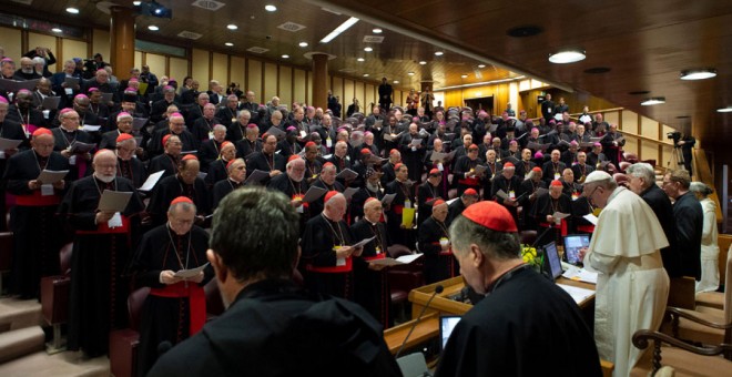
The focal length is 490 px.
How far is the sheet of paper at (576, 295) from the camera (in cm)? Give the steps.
Opposite edges: (556, 284), (595, 292)
Physical size ≈ 34.9 cm
Size in pixels = √((595 - 556)² + (292 - 284)²) = 40 px
Depth = focal length × physical size / size in pixels = 490 × 34.9 / 40 = 427.5 cm
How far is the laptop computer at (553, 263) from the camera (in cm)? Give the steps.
Opposite edges: (546, 244), (557, 277)
Physical size ≈ 35.2 cm
Size in pixels = √((557 - 546)² + (277 - 244)²) = 35 px
Depth = focal length × physical size / size in pixels = 490 × 35.2 / 35 = 492.8 cm
